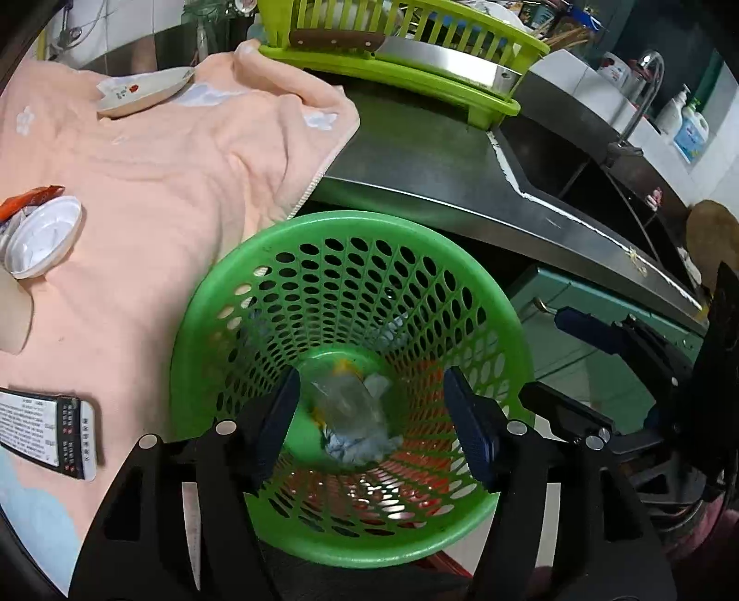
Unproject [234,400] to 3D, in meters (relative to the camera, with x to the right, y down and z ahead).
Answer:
(-0.120, 0.088, 0.218)

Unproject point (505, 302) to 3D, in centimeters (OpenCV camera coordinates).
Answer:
(11.5, 0.3, 22.6)

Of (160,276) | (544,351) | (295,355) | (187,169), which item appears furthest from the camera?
(544,351)

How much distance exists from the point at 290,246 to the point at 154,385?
154mm

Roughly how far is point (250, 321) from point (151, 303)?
117mm

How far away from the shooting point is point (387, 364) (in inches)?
16.20

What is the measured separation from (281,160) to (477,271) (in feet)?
0.637

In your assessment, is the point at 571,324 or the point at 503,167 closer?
the point at 571,324

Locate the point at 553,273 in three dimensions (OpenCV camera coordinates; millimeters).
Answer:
(221, -31, 296)

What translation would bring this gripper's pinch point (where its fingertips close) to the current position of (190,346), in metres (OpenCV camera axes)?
(-0.119, -0.003, 0.028)

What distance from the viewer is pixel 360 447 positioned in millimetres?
350

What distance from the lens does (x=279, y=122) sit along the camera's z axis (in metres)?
0.237

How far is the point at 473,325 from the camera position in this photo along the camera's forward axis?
25.6 centimetres

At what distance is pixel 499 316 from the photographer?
227 millimetres

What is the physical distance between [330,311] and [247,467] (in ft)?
0.910

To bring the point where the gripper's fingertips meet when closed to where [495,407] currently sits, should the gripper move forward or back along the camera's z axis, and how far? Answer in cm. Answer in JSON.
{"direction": "back", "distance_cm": 4.3}

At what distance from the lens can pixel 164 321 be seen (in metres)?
0.137

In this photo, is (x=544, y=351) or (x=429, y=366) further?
(x=544, y=351)

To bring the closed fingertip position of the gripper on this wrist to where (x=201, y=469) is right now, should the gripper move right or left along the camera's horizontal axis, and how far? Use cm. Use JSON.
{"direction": "left", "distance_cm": 4.5}

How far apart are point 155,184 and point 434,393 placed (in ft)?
1.171

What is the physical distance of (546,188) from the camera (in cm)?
67.3

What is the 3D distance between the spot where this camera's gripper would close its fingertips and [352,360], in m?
0.299

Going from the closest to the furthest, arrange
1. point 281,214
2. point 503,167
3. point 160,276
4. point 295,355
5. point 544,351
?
point 160,276 < point 281,214 < point 503,167 < point 295,355 < point 544,351

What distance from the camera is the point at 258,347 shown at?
279 mm

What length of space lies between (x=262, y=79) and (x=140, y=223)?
269 mm

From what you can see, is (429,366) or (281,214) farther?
(429,366)

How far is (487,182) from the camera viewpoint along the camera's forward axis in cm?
27.2
